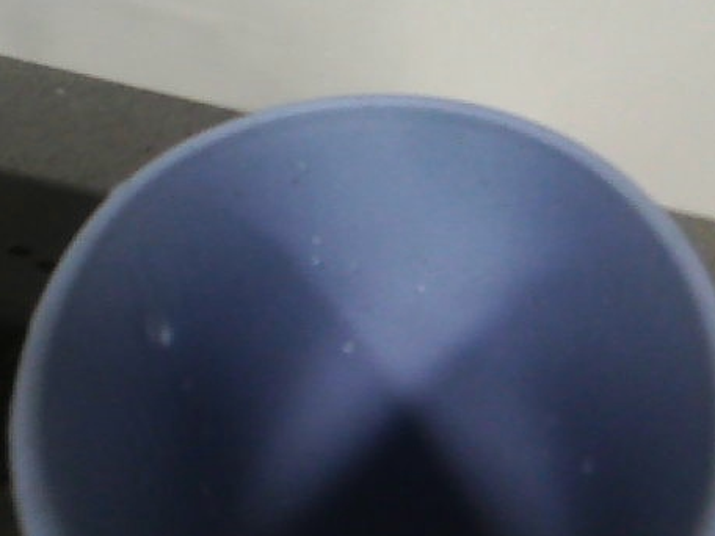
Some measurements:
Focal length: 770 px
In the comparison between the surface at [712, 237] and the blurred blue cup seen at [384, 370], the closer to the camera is the blurred blue cup seen at [384, 370].
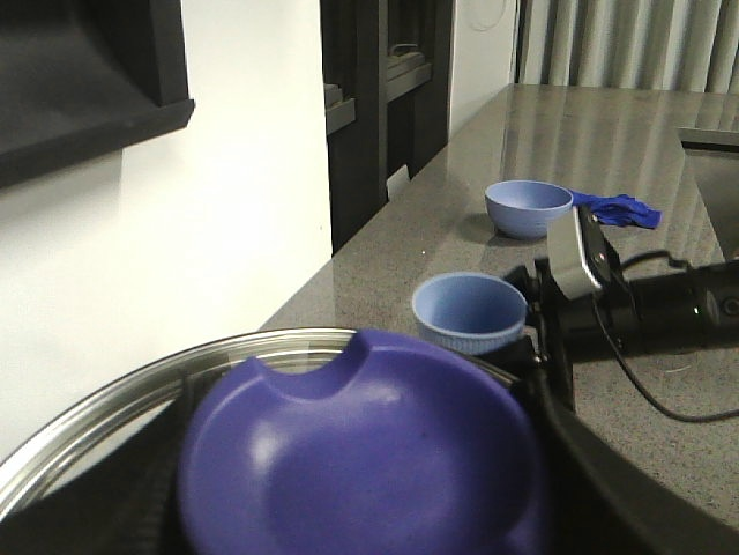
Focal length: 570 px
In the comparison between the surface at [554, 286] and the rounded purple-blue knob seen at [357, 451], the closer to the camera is the rounded purple-blue knob seen at [357, 451].
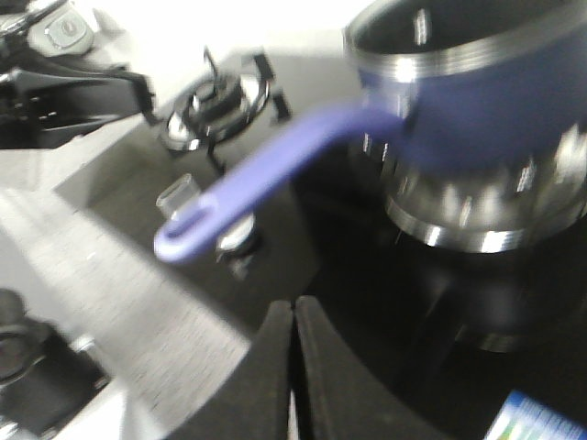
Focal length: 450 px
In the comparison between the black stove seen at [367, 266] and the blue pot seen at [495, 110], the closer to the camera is the blue pot.
